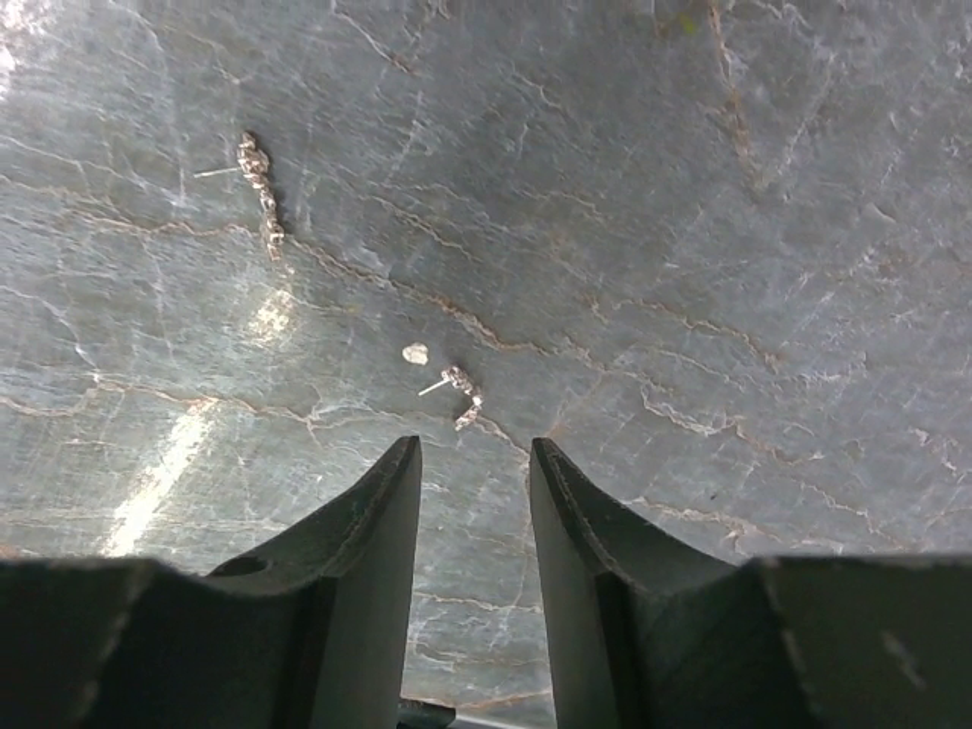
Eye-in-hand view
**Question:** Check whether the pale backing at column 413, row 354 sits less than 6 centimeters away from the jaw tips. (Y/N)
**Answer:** Y

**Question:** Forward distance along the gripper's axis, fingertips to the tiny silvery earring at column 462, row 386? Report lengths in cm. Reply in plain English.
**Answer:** Around 2.4 centimeters to go.

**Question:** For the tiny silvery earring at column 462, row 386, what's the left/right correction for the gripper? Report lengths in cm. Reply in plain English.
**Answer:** Something like 0.4 centimeters left.

